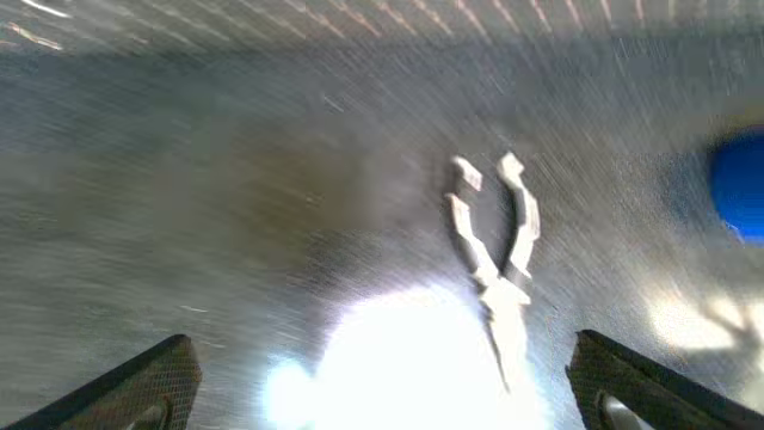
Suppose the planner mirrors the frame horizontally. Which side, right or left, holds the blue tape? Left
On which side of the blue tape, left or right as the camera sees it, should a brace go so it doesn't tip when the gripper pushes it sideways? Right
